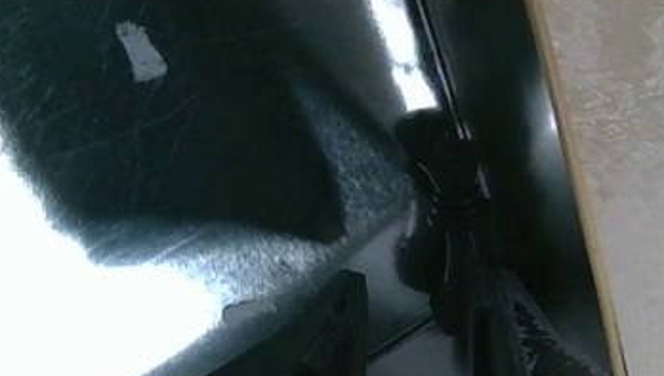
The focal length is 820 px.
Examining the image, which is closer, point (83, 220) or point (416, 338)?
point (83, 220)

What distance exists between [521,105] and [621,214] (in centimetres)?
8.8

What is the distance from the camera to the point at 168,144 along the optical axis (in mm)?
142

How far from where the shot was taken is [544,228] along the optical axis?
13.0 cm

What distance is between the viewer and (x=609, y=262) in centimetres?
19.7

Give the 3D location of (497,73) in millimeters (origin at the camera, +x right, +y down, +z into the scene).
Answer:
(25, -17, 120)

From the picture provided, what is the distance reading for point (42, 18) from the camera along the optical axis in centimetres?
12.6

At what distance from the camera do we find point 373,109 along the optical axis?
0.15 metres

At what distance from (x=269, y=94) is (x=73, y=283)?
0.05m

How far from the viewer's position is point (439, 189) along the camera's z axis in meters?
0.15

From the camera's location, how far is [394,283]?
0.17 meters

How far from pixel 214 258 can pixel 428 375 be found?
4.7 cm

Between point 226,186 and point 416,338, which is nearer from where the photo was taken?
point 226,186

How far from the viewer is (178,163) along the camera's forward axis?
5.67 inches

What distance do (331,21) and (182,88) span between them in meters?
0.03

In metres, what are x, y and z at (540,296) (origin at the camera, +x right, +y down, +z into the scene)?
(0.038, 0.020, 0.146)

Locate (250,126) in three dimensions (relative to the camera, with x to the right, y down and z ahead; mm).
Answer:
(-13, -11, 145)

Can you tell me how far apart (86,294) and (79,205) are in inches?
0.70

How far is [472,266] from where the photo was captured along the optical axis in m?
0.15
